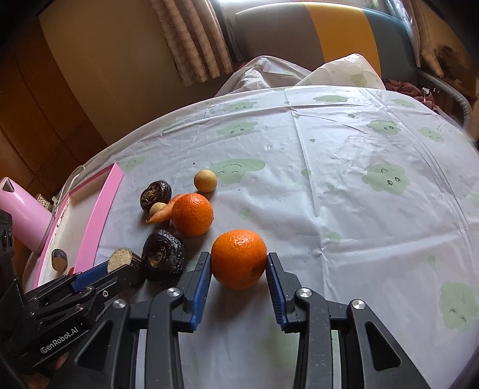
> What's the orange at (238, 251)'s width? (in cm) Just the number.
3.5
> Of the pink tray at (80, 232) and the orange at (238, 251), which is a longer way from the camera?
pink tray
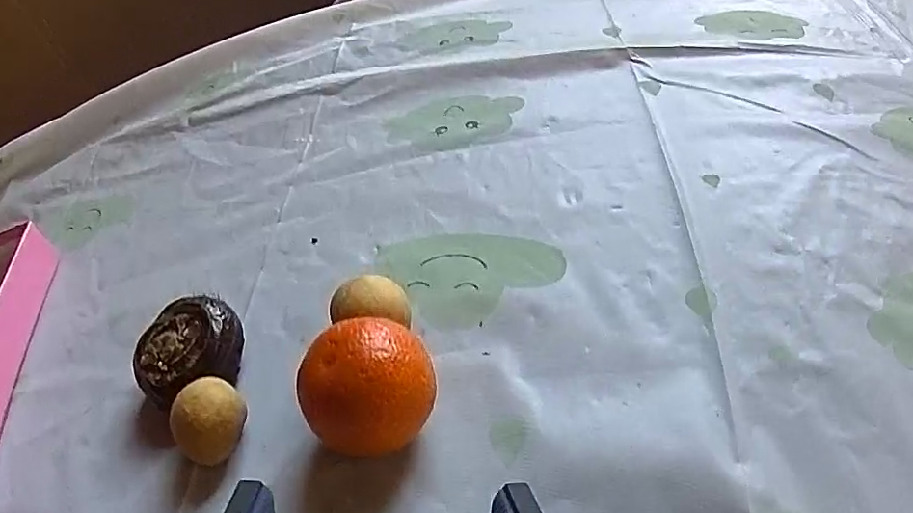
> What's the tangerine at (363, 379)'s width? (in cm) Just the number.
3.8
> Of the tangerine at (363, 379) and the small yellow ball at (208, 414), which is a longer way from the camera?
small yellow ball
